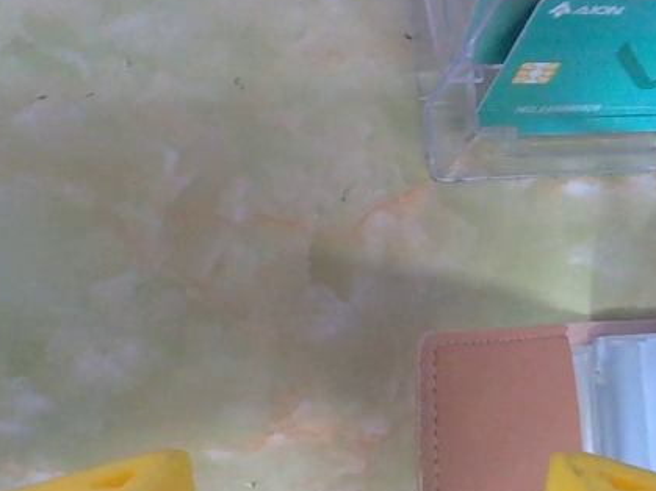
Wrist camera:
Measured from the camera, point [282, 405] is one hundred sixty-four millimetres away.
Measured from the camera, point [461, 338] is one hundred seventy-five millimetres away.
Measured from the camera, point [382, 78] is one hundred eighty-one millimetres away.
Measured from the camera, point [598, 204] is one hundred eighty-nine millimetres away.
Measured from the camera, point [245, 211] is one hundred sixty-eight millimetres away.
Measured from the camera, point [179, 344] is one hundred sixty-one millimetres away.
Point [478, 53] appears at a camera distance of one hundred fifty-four millimetres.
The actual distance between point [179, 344] and point [461, 338] is close to seventy-eight millimetres.
